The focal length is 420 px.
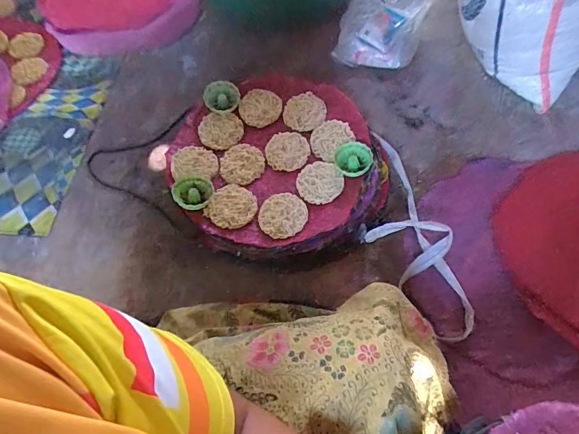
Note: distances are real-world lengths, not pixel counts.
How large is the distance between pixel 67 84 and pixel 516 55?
0.926 metres

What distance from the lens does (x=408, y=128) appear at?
2.613ft

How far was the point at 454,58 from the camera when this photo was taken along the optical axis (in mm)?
871

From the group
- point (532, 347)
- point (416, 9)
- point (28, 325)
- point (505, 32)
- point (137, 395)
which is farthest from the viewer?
point (416, 9)

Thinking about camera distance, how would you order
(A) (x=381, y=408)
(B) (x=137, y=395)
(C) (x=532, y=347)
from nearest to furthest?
(B) (x=137, y=395), (A) (x=381, y=408), (C) (x=532, y=347)

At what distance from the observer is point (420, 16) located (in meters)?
0.872

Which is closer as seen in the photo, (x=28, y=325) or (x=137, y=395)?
(x=28, y=325)

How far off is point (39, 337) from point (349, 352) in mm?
284

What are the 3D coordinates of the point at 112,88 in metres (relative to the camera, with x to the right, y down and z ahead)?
(-0.354, -0.258, 0.875)

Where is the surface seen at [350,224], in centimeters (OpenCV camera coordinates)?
(9.9, 1.3, 66.6)

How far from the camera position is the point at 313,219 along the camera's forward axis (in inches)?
25.73

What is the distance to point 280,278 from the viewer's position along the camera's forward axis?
0.691 metres

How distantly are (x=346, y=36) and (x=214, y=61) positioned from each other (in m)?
0.296

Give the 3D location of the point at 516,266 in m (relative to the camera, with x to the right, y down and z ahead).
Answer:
(0.357, 0.079, 0.630)

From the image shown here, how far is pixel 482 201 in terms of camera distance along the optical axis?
0.704 m

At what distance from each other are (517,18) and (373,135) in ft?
1.045

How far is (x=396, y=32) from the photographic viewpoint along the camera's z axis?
0.885 meters

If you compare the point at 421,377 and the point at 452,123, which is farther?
the point at 452,123

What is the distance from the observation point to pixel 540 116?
78.1 cm

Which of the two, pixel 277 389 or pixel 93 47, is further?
pixel 93 47

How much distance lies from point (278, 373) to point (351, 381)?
7.4 centimetres

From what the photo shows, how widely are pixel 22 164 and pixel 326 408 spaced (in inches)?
29.28

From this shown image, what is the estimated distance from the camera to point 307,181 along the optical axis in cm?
68.3
